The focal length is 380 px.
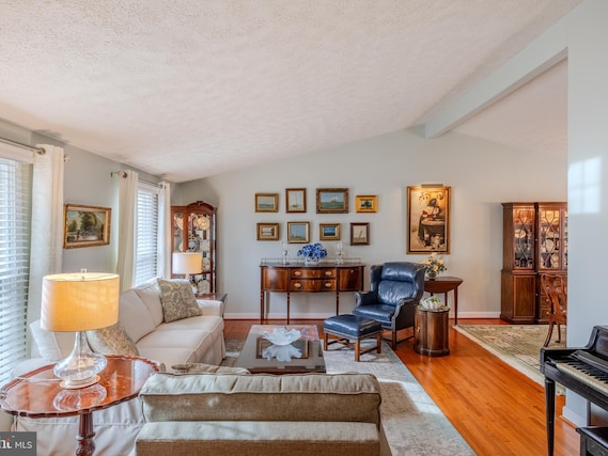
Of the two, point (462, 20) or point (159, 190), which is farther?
point (159, 190)

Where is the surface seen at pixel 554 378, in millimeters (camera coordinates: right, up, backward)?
(1518, -915, -2324)

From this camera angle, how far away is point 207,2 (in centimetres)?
173

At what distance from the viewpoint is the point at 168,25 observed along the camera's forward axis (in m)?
1.81

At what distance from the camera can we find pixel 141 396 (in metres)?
1.46

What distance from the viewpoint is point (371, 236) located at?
6147 millimetres

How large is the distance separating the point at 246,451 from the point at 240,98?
2.54m

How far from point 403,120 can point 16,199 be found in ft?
15.1

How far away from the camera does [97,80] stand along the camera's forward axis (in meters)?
2.18

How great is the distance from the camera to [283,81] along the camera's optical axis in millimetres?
2951

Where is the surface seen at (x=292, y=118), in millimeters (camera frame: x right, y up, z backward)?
(-123, 1152, -4008)

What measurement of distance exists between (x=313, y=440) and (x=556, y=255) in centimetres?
589

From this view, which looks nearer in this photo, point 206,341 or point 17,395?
point 17,395

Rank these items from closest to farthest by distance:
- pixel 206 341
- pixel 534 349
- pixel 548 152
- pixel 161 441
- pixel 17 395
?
pixel 161 441
pixel 17 395
pixel 206 341
pixel 534 349
pixel 548 152

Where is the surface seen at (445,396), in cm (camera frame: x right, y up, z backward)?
(124, -148, -336)

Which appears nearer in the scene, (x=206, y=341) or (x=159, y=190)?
(x=206, y=341)

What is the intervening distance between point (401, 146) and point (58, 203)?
4882mm

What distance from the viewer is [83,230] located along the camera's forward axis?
11.2 feet

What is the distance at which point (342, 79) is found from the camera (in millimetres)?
3263

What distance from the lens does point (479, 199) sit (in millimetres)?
6180

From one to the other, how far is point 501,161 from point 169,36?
5748 mm

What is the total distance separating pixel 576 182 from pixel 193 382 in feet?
9.76

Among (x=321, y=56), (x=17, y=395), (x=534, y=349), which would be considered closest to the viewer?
(x=17, y=395)
